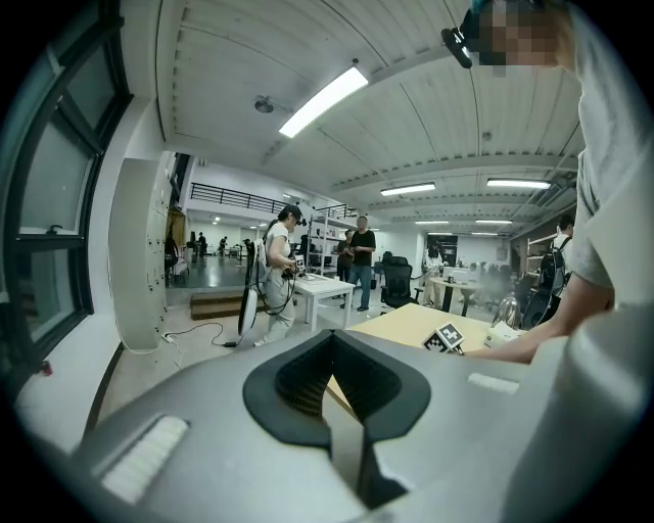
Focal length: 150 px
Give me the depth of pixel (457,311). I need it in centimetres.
roughly 290 cm

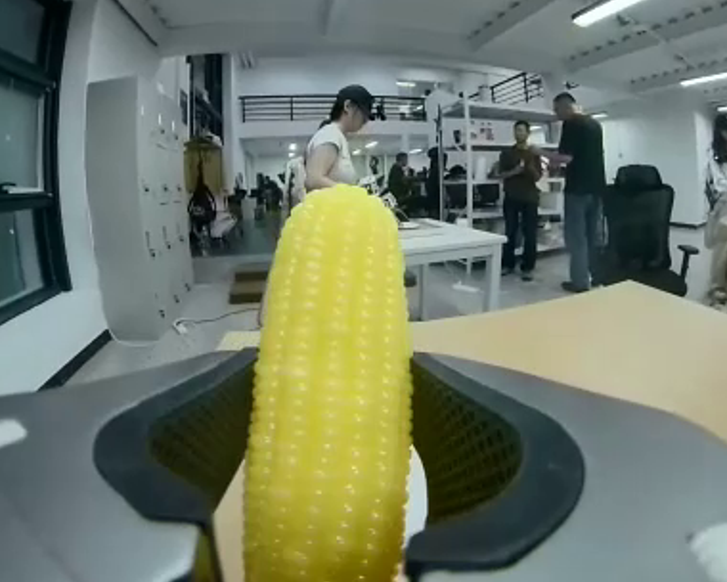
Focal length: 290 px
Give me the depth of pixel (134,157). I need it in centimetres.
roughly 136 cm

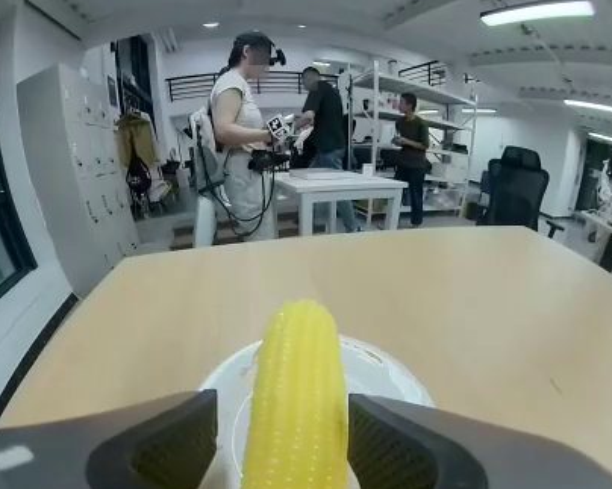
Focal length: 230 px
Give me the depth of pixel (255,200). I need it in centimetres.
roughly 110 cm

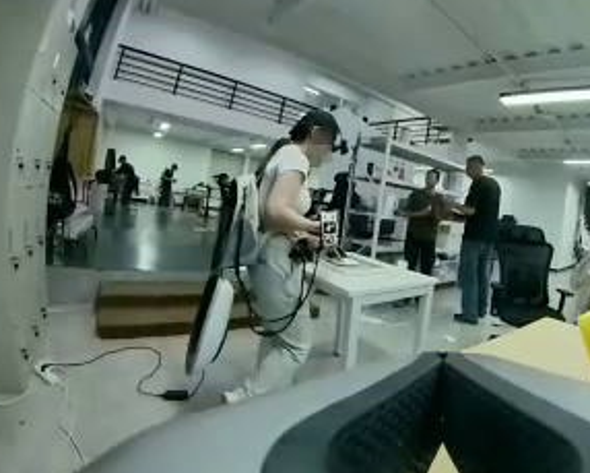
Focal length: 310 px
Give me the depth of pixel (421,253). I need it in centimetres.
roughly 332 cm

